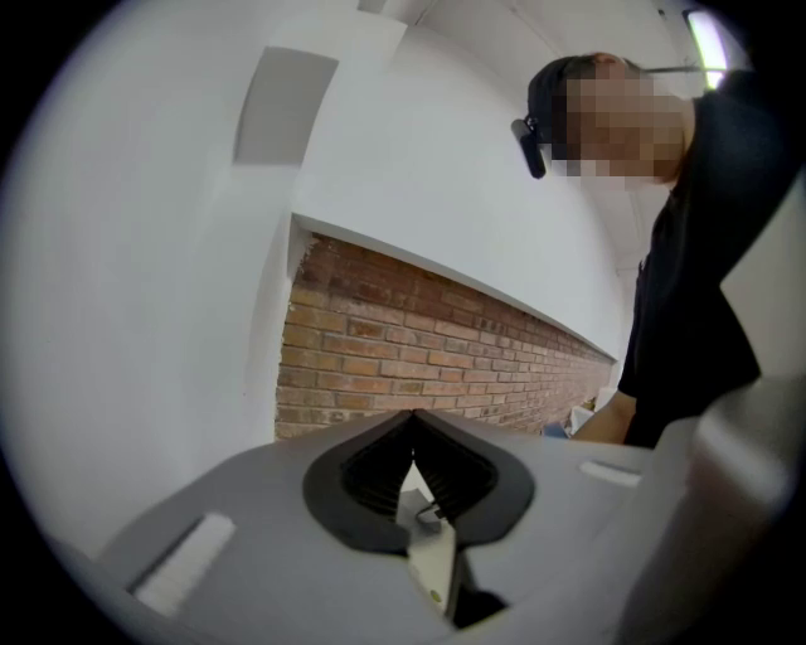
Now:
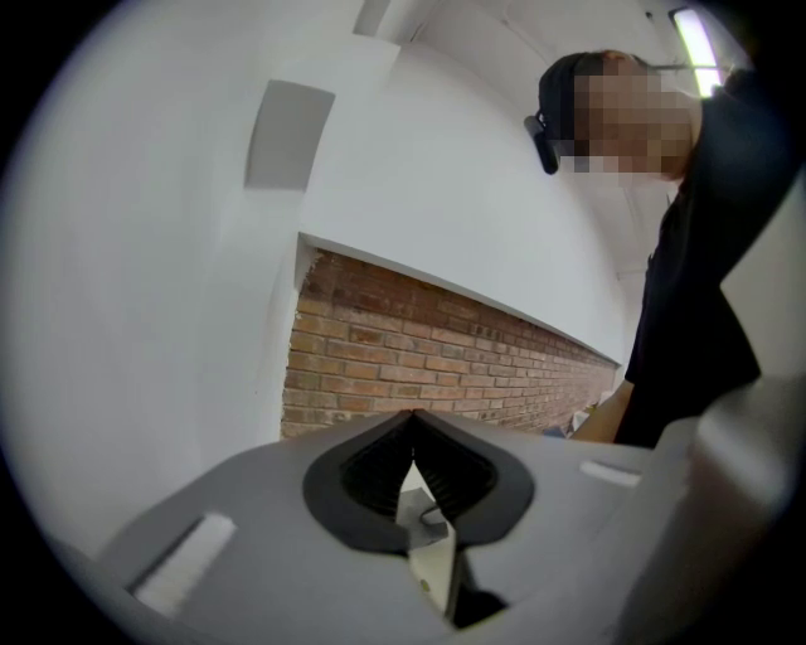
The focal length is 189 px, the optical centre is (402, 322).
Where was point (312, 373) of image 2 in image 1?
[308, 369]
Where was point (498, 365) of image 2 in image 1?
[501, 360]
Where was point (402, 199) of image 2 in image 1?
[407, 180]
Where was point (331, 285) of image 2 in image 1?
[328, 273]
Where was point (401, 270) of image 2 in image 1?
[404, 257]
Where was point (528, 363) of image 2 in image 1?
[530, 358]
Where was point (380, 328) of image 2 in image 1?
[381, 320]
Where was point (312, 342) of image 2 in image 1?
[308, 335]
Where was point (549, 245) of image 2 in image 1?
[555, 237]
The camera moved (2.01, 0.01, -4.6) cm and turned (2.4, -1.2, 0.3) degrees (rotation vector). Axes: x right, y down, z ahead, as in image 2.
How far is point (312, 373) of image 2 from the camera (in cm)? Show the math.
Match in image 1: (308, 369)
Lens distortion: small
Without the rotation = (308, 369) rotated by (-2.4, 1.2, -0.3) degrees = (312, 377)
Parallax in y = 377 - 373 = 4 px, too small to triangulate
Depth: about 55.2 cm
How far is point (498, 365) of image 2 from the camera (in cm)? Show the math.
Match in image 1: (501, 360)
Lens distortion: small
Without the rotation = (501, 360) rotated by (-2.4, 1.2, -0.3) degrees = (507, 368)
Parallax in x = 507 - 498 = 9 px, too small to triangulate
Depth: about 88.0 cm
